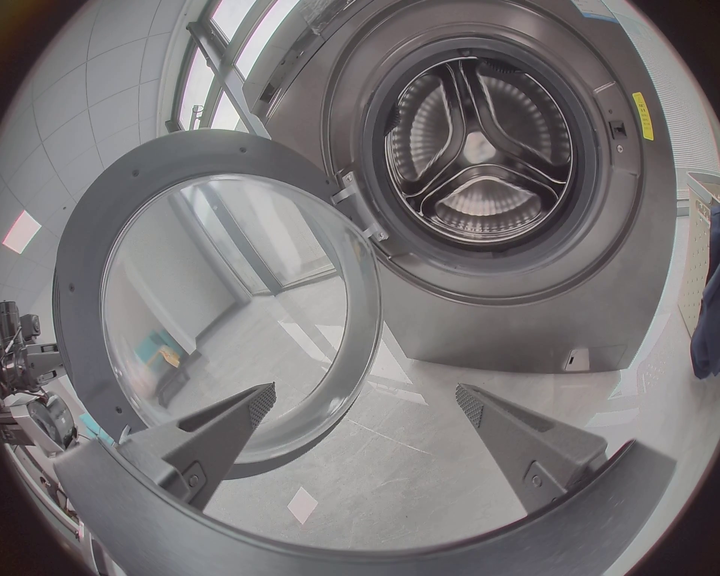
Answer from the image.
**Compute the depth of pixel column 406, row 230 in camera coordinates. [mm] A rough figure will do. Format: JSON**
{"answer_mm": 313}

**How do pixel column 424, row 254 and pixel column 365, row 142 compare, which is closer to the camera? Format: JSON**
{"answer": "pixel column 365, row 142"}

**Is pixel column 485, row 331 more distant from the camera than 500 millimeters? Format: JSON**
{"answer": false}

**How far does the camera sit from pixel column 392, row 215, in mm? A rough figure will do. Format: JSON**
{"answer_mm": 306}

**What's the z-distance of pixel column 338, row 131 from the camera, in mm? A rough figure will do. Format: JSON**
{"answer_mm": 252}

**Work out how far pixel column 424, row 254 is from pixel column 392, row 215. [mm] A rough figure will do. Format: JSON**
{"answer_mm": 85}

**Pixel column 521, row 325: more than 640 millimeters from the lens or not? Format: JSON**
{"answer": false}

